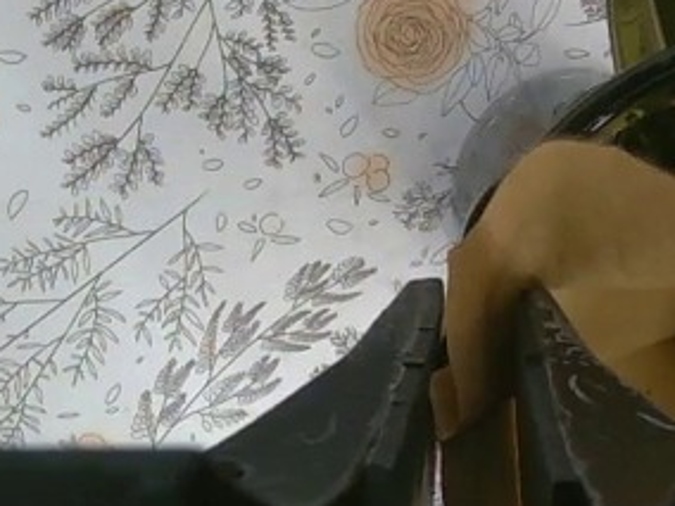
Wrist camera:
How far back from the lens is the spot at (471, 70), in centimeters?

32.4 centimeters

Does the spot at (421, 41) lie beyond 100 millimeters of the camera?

yes

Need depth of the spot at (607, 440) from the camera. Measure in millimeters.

82 millimeters

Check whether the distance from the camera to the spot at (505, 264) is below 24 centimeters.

yes

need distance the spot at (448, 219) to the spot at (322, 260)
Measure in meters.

0.048 meters

